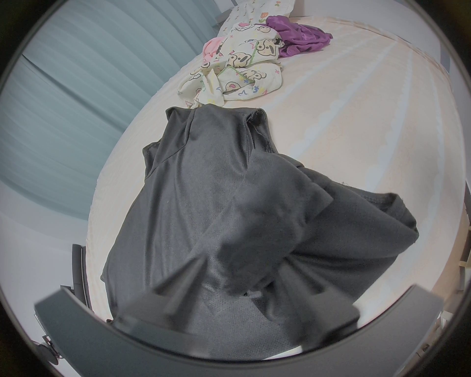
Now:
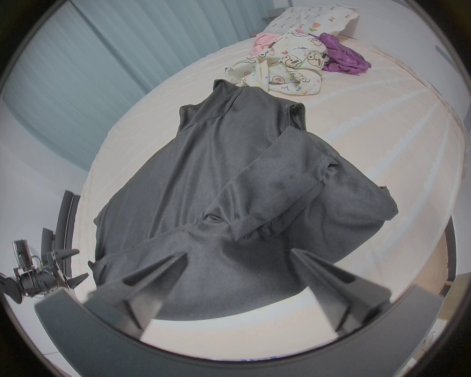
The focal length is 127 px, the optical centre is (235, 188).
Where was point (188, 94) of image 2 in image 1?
[154, 127]
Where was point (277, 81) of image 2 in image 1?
[232, 88]
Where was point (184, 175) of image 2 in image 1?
[158, 229]
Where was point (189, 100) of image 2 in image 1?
[154, 135]
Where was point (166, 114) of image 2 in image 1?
[137, 155]
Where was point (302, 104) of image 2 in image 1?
[261, 110]
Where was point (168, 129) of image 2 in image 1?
[139, 175]
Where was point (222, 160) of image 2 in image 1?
[188, 206]
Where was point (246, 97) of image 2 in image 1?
[201, 120]
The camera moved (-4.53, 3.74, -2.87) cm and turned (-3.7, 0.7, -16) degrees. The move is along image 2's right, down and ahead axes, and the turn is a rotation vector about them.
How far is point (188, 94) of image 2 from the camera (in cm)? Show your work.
Same point in image 1: (154, 127)
Lens distortion: too large to triangulate
Depth: about 36.5 cm
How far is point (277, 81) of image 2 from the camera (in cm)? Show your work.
Same point in image 1: (232, 88)
Lens distortion: too large to triangulate
Depth: about 21.1 cm
